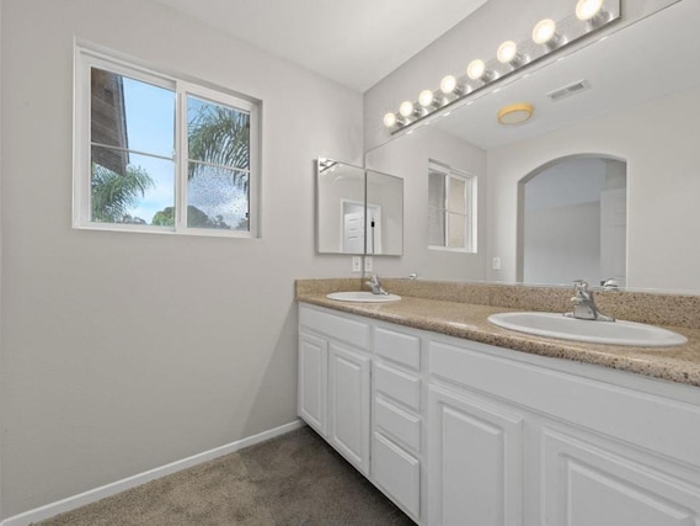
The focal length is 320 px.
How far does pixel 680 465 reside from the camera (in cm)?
59

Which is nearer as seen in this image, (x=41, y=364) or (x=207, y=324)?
(x=41, y=364)

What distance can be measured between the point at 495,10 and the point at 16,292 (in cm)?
245

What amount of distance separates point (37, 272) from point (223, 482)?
48.2 inches

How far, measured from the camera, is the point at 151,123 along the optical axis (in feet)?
5.48

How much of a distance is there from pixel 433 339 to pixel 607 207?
0.82 metres

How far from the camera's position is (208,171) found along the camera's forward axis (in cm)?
182

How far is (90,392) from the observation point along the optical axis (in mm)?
1431

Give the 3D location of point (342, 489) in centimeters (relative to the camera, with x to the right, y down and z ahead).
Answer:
(-3, 105, 147)

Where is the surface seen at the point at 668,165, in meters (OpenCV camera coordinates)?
(1.04, -0.32, 1.01)

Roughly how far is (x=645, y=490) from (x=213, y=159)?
212cm

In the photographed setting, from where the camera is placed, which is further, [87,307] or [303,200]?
[303,200]

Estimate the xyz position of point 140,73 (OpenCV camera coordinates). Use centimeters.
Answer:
(-105, -95, 163)

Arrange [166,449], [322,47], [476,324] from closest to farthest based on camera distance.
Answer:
[476,324]
[166,449]
[322,47]

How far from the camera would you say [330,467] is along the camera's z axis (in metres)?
1.63

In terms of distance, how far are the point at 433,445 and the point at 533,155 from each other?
1.28 meters

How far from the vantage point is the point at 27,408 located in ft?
4.30

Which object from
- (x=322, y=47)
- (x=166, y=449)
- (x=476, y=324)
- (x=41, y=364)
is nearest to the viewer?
(x=476, y=324)

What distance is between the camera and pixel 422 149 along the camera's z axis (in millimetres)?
1960

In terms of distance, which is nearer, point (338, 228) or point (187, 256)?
point (187, 256)

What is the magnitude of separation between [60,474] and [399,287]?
6.11 ft

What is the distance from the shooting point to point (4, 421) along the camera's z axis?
1271mm

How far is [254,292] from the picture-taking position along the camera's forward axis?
1.85m
